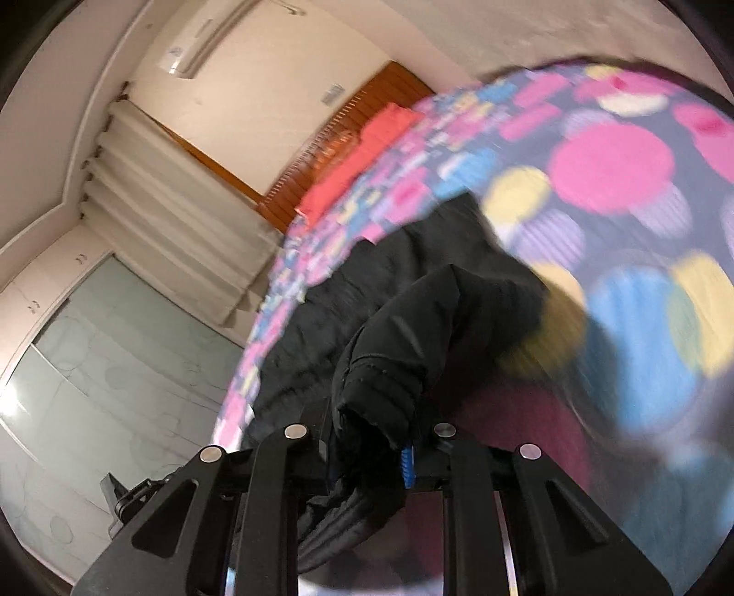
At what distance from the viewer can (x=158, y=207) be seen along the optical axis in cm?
173.8

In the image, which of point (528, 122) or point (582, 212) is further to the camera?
point (528, 122)

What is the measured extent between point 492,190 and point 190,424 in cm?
246.7

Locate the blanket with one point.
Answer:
(610,165)

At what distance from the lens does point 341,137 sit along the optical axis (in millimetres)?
1343

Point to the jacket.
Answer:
(422, 321)

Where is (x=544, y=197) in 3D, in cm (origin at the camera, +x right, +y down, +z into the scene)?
(18.8, -11.8, 24.6)

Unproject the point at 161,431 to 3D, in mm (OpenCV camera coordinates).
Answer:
(-1614, 965, 1578)

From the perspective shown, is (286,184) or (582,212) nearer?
(582,212)

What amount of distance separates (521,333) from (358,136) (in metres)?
1.472

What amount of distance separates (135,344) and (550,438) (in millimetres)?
2637

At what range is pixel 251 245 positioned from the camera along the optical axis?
2017 mm

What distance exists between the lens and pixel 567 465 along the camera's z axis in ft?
0.377

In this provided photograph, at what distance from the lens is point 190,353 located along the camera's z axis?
2147mm

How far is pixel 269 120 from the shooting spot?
1.532m

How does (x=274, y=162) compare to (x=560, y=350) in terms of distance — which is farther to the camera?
(x=274, y=162)

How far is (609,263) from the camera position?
0.514ft

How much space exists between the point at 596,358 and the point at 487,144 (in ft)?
1.447

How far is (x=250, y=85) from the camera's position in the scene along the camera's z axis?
1349mm
